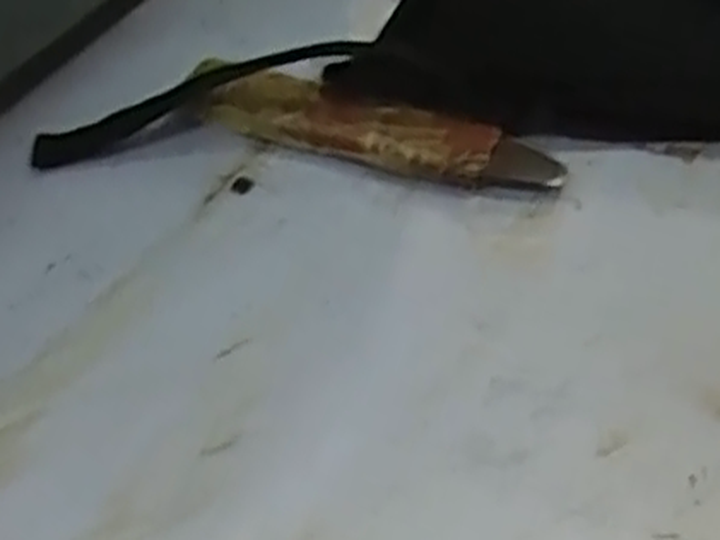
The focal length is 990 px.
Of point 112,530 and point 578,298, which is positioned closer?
point 112,530

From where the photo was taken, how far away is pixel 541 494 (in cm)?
32.9

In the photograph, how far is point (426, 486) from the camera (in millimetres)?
339

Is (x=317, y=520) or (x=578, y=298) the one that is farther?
(x=578, y=298)

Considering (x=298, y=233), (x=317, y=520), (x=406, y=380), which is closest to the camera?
(x=317, y=520)

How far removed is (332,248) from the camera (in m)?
0.412

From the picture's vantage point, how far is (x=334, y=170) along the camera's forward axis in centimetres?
44.4

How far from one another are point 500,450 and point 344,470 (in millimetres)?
55

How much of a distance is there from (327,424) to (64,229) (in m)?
0.159

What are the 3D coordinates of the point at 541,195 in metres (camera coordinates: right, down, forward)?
(0.077, -0.032, 0.418)

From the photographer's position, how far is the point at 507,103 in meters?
0.450

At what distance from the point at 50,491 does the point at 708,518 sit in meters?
0.223

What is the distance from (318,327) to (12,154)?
0.191 m

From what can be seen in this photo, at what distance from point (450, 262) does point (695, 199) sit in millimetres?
106

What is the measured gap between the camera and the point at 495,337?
0.374m

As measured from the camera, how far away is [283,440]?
356mm

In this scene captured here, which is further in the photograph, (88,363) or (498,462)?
(88,363)

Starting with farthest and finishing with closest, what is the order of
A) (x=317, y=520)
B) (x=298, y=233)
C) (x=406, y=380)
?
(x=298, y=233) > (x=406, y=380) > (x=317, y=520)

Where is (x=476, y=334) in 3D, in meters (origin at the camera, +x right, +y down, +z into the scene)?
(0.045, 0.025, 0.378)

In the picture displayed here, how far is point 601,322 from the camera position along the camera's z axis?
0.371m

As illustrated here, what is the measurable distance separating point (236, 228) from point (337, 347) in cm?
8.1

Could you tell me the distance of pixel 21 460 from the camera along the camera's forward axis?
0.359 meters

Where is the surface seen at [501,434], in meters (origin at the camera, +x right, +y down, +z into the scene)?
(0.050, 0.058, 0.347)
